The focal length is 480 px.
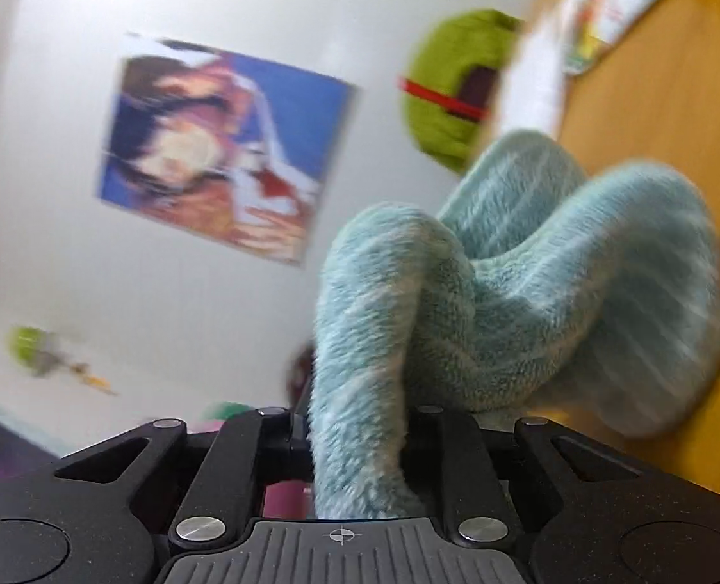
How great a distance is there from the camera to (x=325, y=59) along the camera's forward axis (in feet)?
4.776

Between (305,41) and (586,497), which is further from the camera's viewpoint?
(305,41)

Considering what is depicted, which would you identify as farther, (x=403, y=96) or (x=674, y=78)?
(x=403, y=96)

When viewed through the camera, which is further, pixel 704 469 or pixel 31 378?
pixel 31 378

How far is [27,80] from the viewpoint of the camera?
5.011 feet

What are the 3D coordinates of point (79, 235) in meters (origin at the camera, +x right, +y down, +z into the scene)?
(-1.182, -0.234, 1.759)

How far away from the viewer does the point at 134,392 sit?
1828mm

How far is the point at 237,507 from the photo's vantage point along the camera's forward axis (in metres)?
0.062

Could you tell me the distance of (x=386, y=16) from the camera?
4.547 feet

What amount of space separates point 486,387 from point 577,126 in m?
0.300

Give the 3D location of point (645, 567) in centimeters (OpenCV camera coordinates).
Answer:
(3.8, 3.7, 4.7)

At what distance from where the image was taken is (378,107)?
1499mm

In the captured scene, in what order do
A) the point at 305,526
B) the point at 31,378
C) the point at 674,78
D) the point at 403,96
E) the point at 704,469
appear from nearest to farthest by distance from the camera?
the point at 305,526
the point at 704,469
the point at 674,78
the point at 403,96
the point at 31,378

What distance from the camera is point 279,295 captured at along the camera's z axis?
1.775 m

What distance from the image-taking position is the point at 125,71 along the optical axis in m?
1.508

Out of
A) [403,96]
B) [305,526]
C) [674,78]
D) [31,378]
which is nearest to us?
[305,526]

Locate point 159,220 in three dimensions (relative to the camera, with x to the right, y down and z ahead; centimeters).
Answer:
(-76.8, -27.1, 170.6)

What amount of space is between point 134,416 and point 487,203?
191.1cm

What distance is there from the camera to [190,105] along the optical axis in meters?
1.540

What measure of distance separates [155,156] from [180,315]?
2.117 feet

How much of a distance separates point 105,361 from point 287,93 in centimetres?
139.6

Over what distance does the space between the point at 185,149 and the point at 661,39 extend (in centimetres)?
164.6

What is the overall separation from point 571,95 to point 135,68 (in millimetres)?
1669
